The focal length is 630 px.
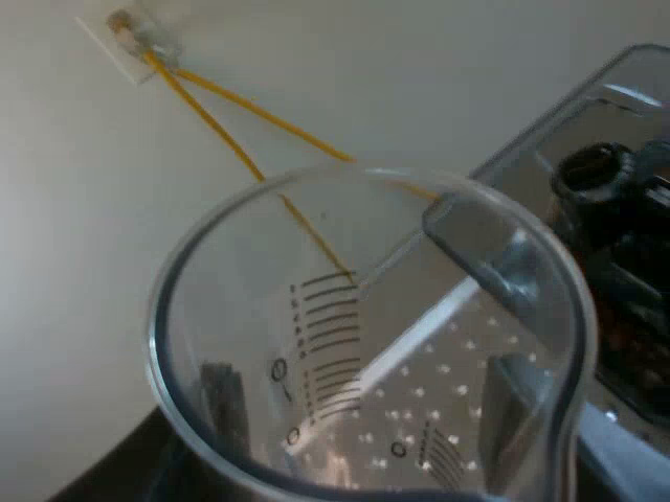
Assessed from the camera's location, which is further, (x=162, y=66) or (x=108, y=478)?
(x=162, y=66)

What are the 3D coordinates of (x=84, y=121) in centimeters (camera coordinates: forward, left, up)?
(87.8, 35.5, 20.0)

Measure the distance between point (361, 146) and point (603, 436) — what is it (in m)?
0.961

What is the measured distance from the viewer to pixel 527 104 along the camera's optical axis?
42.53 inches

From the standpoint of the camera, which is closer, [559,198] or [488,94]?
[559,198]

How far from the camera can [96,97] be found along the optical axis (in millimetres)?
871

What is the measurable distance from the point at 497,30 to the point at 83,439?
90.8 centimetres

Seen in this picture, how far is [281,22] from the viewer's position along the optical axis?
0.907 metres

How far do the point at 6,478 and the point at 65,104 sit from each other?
564mm

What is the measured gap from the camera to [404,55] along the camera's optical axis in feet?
3.249

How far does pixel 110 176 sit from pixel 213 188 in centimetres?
14.6

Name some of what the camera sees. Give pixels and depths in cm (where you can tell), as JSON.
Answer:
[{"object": "wall socket", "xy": [135, 37], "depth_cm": 84.6}, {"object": "bean hopper", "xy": [619, 261], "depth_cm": 26.4}, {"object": "clear measuring glass", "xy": [345, 344]}]

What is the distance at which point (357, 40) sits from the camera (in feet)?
3.124

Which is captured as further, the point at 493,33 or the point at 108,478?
the point at 493,33

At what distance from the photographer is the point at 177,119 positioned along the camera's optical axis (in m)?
0.918

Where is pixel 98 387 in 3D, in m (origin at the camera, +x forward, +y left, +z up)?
(1.014, 0.387, -0.191)

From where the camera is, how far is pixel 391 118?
102.3cm

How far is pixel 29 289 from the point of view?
93.8 cm
